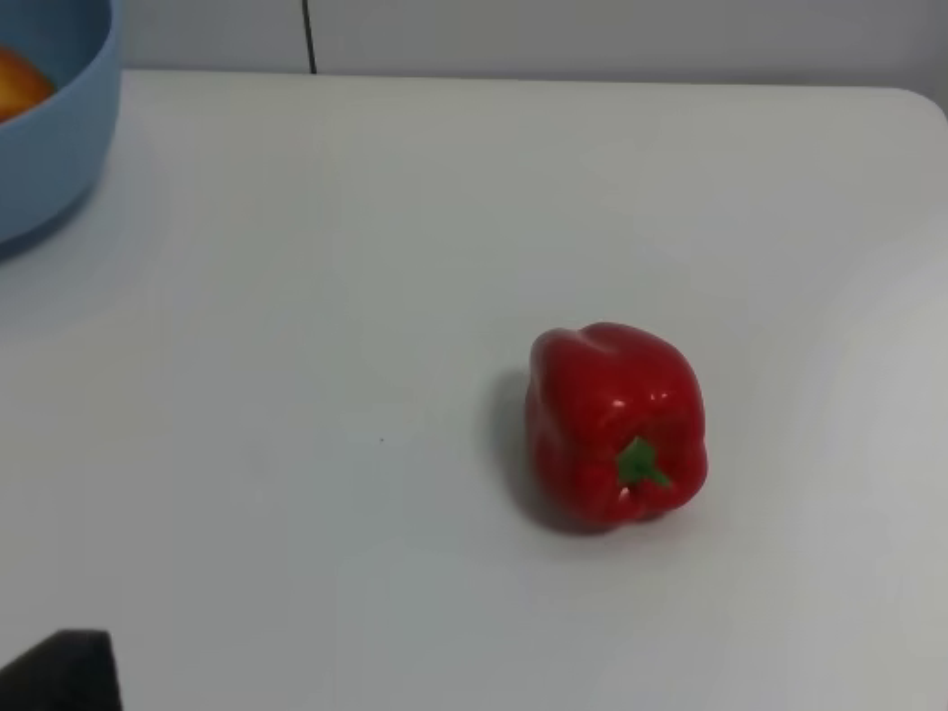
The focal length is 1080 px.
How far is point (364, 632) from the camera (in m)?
0.422
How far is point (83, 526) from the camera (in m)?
0.450
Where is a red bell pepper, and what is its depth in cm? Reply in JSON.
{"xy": [617, 427], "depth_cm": 42.0}
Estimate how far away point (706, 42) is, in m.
0.632
